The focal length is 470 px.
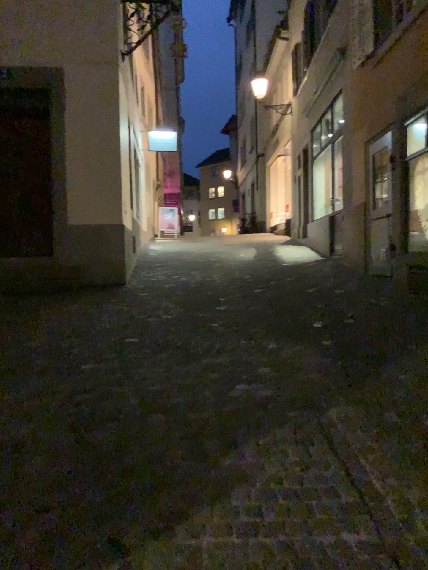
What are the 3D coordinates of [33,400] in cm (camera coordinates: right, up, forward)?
(-111, -76, 292)

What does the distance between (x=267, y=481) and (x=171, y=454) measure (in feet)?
1.66

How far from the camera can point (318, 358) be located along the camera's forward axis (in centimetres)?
380

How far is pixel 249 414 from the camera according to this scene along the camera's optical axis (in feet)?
9.26

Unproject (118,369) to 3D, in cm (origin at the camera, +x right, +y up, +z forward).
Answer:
(-70, -67, 347)

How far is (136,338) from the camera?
420cm

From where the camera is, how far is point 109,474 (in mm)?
2182

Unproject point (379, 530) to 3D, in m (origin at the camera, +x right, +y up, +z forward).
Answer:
(0.65, -0.99, 1.84)

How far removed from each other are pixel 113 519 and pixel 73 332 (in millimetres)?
2667

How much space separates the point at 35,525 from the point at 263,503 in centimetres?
91

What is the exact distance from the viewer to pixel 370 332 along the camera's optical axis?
14.5 ft

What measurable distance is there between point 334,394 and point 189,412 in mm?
988

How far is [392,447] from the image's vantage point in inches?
96.0

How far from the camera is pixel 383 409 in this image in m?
2.87

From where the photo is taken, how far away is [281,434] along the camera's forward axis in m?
2.59

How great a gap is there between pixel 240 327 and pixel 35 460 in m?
2.67

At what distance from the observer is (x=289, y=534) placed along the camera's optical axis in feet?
5.93
